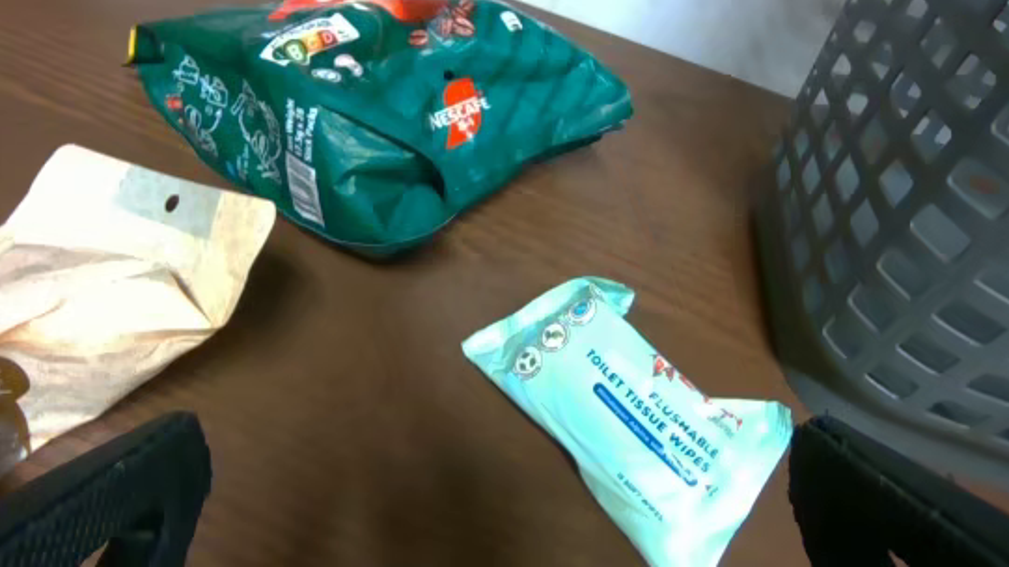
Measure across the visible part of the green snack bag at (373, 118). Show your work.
Physical span ≈ 22.8 cm
Edge pixels: (197, 152), (609, 73)
Span in pixels = √((609 − 197)² + (152 − 73)²) = 420 px
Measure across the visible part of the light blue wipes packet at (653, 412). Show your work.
Physical span ≈ 11.5 cm
Edge pixels: (548, 292), (744, 515)
Span in pixels = √((744 − 548)² + (515 − 292)²) = 297 px
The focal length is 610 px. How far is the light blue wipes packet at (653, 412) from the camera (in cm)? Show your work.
Distance = focal length × physical span / span in pixels = 610 × 11.5 / 297 = 23.6 cm
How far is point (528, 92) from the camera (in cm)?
33.8
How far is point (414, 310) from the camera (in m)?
0.289
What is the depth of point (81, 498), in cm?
6.9
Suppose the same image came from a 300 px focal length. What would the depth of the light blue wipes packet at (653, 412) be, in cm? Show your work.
Distance = focal length × physical span / span in pixels = 300 × 11.5 / 297 = 11.6 cm
